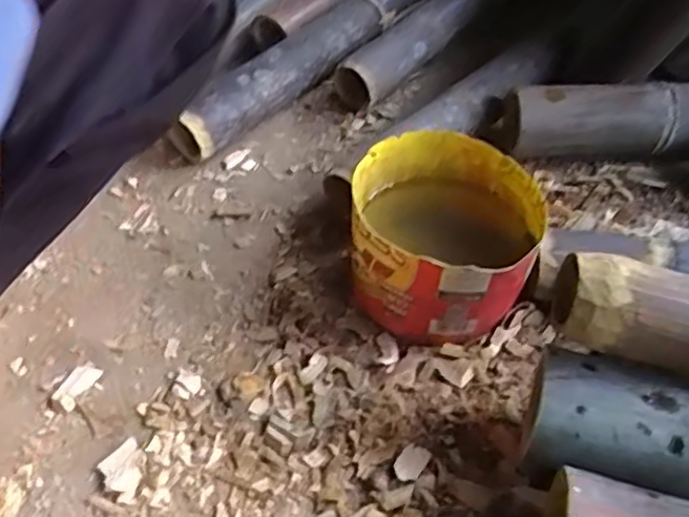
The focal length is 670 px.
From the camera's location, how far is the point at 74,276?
0.600 m

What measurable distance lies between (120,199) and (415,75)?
34.8 centimetres

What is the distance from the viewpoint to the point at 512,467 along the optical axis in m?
0.448

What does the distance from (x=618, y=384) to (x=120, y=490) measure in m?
0.333

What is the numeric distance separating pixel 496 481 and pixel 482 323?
0.398ft

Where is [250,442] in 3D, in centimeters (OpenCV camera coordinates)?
(-6.7, 13.2, 48.5)

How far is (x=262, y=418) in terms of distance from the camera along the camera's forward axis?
1.631ft

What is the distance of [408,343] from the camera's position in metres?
0.536

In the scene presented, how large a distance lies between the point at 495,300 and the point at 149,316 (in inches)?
11.24

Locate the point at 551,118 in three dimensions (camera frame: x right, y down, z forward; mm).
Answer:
(194, -131, 619)

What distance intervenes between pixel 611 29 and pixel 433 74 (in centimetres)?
19.4

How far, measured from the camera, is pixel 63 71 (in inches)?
15.49

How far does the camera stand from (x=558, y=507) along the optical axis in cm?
40.7

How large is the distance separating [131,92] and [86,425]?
9.99 inches

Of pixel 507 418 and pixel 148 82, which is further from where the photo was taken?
pixel 507 418

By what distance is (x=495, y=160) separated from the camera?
0.550 meters

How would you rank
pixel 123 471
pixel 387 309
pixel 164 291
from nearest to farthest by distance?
pixel 123 471, pixel 387 309, pixel 164 291

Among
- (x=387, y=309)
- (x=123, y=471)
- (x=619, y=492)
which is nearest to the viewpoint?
(x=619, y=492)

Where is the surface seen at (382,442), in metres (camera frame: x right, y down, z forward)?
(0.027, 0.131, 0.475)

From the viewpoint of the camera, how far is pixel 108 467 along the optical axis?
0.474m

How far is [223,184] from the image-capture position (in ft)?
2.232

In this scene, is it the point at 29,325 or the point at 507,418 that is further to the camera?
the point at 29,325
